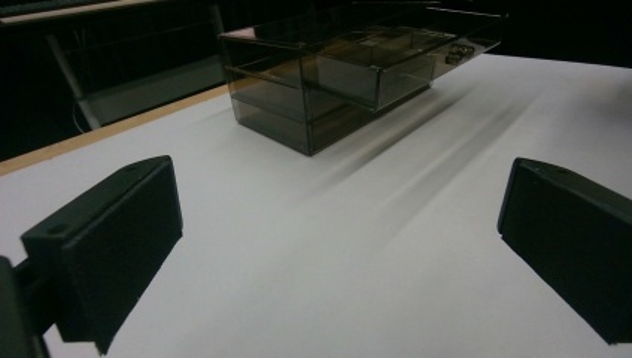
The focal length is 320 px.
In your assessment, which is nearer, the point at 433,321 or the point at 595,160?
the point at 433,321

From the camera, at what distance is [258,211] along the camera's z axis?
0.857 feet

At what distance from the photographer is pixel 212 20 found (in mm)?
1744

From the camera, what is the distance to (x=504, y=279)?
187 mm

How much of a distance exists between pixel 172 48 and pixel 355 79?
1.711 m

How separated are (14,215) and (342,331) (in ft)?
1.018

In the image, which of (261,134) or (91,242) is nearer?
(91,242)

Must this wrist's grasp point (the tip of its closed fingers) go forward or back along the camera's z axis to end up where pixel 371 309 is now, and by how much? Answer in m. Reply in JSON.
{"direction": "forward", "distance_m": 0.068}

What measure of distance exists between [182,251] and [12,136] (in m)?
1.603

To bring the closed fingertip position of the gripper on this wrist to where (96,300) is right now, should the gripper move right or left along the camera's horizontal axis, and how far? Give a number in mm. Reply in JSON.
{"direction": "left", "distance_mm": 53}

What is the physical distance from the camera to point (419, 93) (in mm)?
432

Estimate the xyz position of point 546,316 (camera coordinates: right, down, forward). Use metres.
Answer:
(0.120, 0.072, 0.167)

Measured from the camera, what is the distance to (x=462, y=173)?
0.907 feet

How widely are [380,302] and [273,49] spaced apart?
22.5 centimetres

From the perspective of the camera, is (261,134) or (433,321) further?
(261,134)

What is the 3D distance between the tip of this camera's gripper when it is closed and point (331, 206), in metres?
0.146

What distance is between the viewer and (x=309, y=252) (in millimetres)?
219

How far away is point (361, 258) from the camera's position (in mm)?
210

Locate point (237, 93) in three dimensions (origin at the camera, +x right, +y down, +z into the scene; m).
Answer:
(-0.088, -0.096, 0.361)

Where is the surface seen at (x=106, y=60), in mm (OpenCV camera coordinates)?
(-966, -547, 1478)

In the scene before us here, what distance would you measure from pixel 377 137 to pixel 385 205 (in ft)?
0.365

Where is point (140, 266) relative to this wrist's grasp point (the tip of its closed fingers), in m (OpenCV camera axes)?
(-0.051, 0.019, -0.035)

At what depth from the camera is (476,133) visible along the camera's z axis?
332 millimetres

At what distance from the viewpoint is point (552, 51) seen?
551mm

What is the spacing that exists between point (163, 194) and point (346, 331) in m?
0.128

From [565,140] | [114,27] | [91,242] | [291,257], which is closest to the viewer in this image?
[91,242]

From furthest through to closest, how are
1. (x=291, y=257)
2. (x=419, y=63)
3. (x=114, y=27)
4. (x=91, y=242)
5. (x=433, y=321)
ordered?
(x=114, y=27)
(x=419, y=63)
(x=291, y=257)
(x=433, y=321)
(x=91, y=242)
